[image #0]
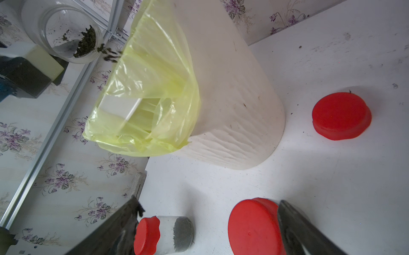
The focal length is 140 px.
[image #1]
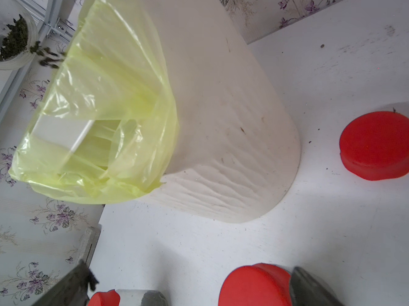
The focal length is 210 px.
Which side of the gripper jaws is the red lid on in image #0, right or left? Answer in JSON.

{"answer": "right"}

